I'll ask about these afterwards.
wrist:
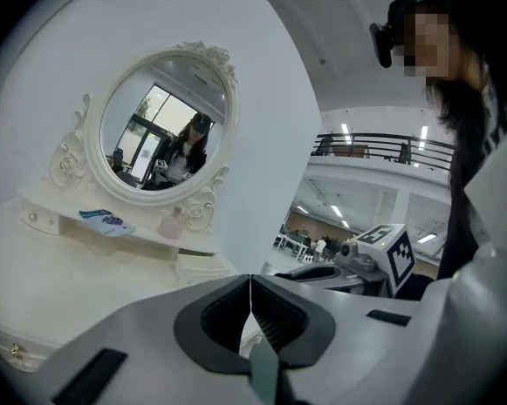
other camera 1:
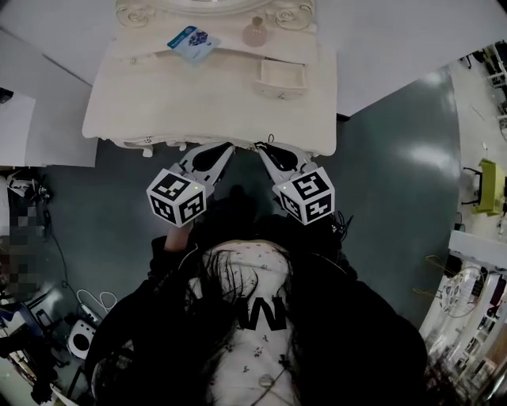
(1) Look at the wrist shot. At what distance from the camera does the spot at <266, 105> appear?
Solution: Close to 24 inches.
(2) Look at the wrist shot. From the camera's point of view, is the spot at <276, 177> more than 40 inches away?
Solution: No
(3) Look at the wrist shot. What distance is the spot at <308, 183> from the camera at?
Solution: About 158 inches from the camera.
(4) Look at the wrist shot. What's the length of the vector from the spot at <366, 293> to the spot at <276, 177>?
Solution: I'd say 29 inches.
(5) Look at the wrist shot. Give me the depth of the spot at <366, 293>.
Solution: Approximately 4 inches.
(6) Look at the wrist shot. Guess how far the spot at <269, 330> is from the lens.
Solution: That's 3 inches.
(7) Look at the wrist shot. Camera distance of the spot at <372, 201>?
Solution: 115 inches.
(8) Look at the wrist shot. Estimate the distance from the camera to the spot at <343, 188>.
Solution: The spot at <343, 188> sits about 127 inches away.
